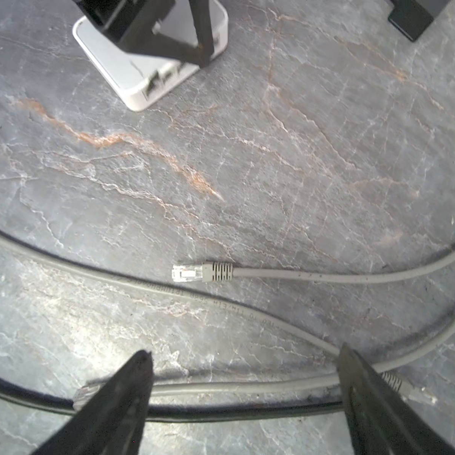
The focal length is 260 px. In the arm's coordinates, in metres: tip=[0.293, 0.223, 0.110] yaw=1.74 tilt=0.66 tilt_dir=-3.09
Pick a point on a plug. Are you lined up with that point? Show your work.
Plug: pixel (188, 273)
Spot straight below the gripper: (229, 316)
Gap right in the picture ≈ -0.030 m
Gap up in the picture ≈ 0.030 m
Picture right, in the arm's axes = (cos(yaw), sin(yaw)) = (cos(1.74), sin(1.74)) = (-0.168, 0.986)
Picture up, in the arm's axes = (-sin(yaw), cos(yaw)) = (-0.986, -0.168)
Move = gap right × picture right + gap up × picture up = -0.030 × (-0.168, 0.986) + 0.030 × (-0.986, -0.168) = (-0.025, -0.035) m
New position = tip + move = (0.293, 0.223) + (-0.025, -0.035) = (0.268, 0.188) m
Distance to move = √((-0.025)² + (-0.035)²) = 0.043 m
Lined up (within 0.02 m)? 0.043 ≥ 0.02, so no
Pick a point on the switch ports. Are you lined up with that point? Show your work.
Switch ports: pixel (164, 79)
Spot straight below the gripper: (229, 316)
Gap right in the picture ≈ -0.053 m
Gap up in the picture ≈ 0.167 m
Picture right, in the arm's axes = (cos(yaw), sin(yaw)) = (cos(1.74), sin(1.74)) = (-0.168, 0.986)
Picture up, in the arm's axes = (-sin(yaw), cos(yaw)) = (-0.986, -0.168)
Move = gap right × picture right + gap up × picture up = -0.053 × (-0.168, 0.986) + 0.167 × (-0.986, -0.168) = (-0.156, -0.080) m
New position = tip + move = (0.293, 0.223) + (-0.156, -0.080) = (0.137, 0.143) m
Distance to move = √((-0.156)² + (-0.080)²) = 0.175 m
Lined up (within 0.02 m)? 0.175 ≥ 0.02, so no
